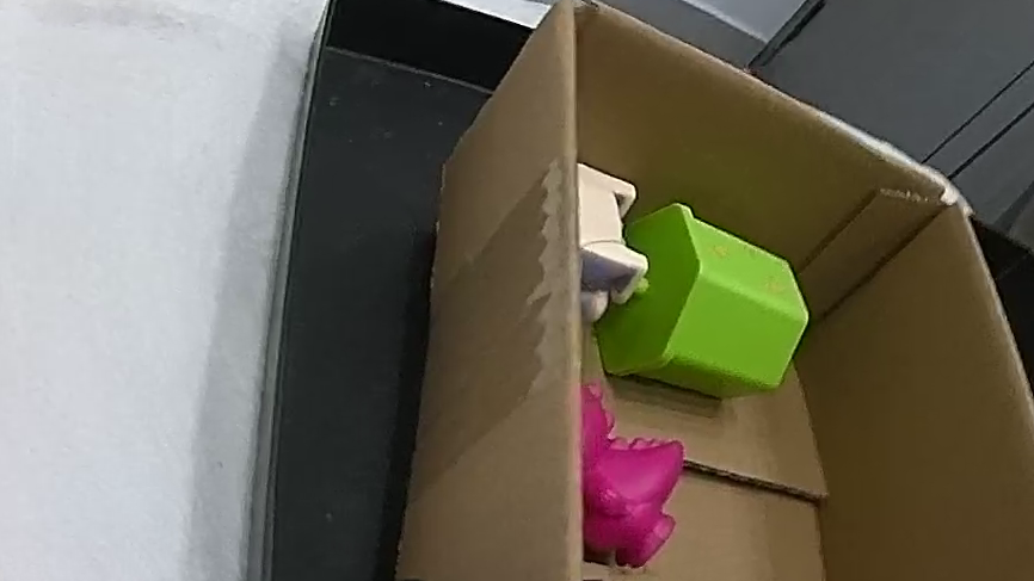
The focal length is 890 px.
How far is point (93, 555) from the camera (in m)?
0.19
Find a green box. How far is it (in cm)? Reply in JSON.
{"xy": [716, 314], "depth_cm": 26.2}
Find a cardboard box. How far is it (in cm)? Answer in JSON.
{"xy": [875, 502], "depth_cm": 27.8}
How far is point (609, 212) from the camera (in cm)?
26.3
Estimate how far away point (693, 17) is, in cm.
148.6
